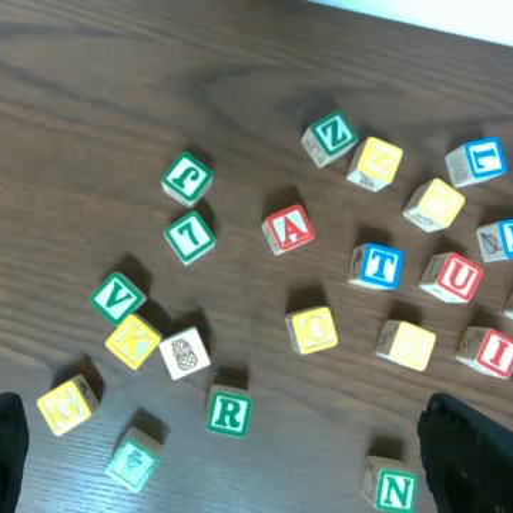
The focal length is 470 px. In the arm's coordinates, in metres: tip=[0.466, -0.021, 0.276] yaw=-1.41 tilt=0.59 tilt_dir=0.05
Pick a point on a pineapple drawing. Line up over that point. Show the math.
Pineapple drawing: pixel (185, 358)
Spot straight below the gripper: (191, 347)
Offset right in the picture ≈ -0.004 m
Offset up in the picture ≈ -0.008 m
Picture right, in the arm's axes = (cos(yaw), sin(yaw)) = (cos(-1.41), sin(-1.41)) = (0.160, -0.987)
Picture up, in the arm's axes = (-sin(yaw), cos(yaw)) = (0.987, 0.160)
Move = offset right × picture right + offset up × picture up = -0.004 × (0.160, -0.987) + (-0.008) × (0.987, 0.160) = (-0.009, 0.003) m
Goal = tip + move = (0.466, -0.021) + (-0.009, 0.003) = (0.457, -0.018) m
Length of the move = √((-0.009)² + 0.003²) = 0.009 m
Lined up before moving (within 0.02 m)? 0.009 < 0.02, so yes
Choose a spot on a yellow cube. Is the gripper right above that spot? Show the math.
Yellow cube: pixel (133, 342)
Spot straight below the gripper: (191, 347)
Offset right in the picture ≈ -0.043 m
Offset up in the picture ≈ 0.003 m
Picture right, in the arm's axes = (cos(yaw), sin(yaw)) = (cos(-1.41), sin(-1.41)) = (0.160, -0.987)
Picture up, in the arm's axes = (-sin(yaw), cos(yaw)) = (0.987, 0.160)
Move = offset right × picture right + offset up × picture up = -0.043 × (0.160, -0.987) + 0.003 × (0.987, 0.160) = (-0.004, 0.043) m
Goal = tip + move = (0.466, -0.021) + (-0.004, 0.043) = (0.462, 0.022) m
Length of the move = √((-0.004)² + 0.043²) = 0.043 m
Lined up (within 0.02 m)? 0.043 ≥ 0.02, so no
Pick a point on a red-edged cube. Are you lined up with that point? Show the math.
Red-edged cube: pixel (288, 227)
Spot straight below the gripper: (191, 347)
Offset right in the picture ≈ 0.073 m
Offset up in the picture ≈ 0.092 m
Picture right, in the arm's axes = (cos(yaw), sin(yaw)) = (cos(-1.41), sin(-1.41)) = (0.160, -0.987)
Picture up, in the arm's axes = (-sin(yaw), cos(yaw)) = (0.987, 0.160)
Move = offset right × picture right + offset up × picture up = 0.073 × (0.160, -0.987) + 0.092 × (0.987, 0.160) = (0.102, -0.057) m
Goal = tip + move = (0.466, -0.021) + (0.102, -0.057) = (0.568, -0.078) m
Length of the move = √(0.102² + (-0.057)²) = 0.117 m
Lined up (within 0.02 m)? 0.117 ≥ 0.02, so no
